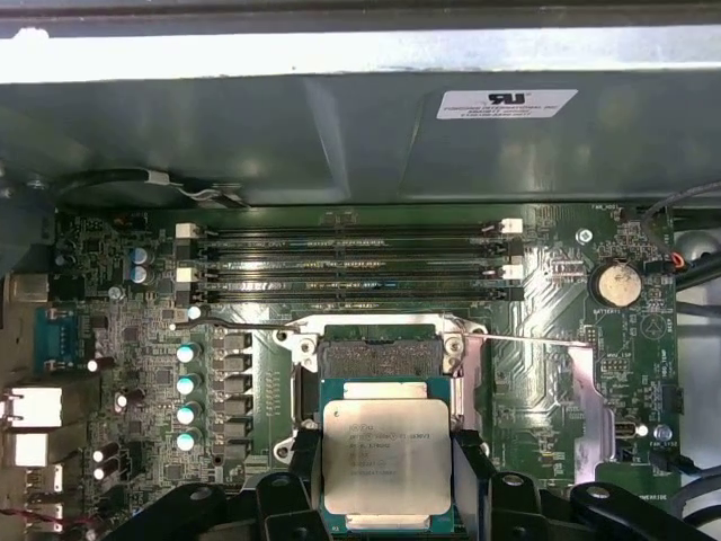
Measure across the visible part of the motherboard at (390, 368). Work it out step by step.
Actual size ≈ 30.3 cm
Edges: (36, 375), (676, 364)
Size in pixels = sqrt((676 - 36)^2 + (375 - 364)^2) = 640 px
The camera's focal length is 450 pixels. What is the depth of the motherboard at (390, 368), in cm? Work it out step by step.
Depth = focal length * actual size / size in pixels = 450 * 30.3 / 640 = 21.3 cm
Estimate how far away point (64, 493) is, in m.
0.203
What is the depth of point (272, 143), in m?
0.136
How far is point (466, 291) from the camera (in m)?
0.212
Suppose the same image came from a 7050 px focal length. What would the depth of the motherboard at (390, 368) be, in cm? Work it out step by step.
Depth = focal length * actual size / size in pixels = 7050 * 30.3 / 640 = 333.8 cm
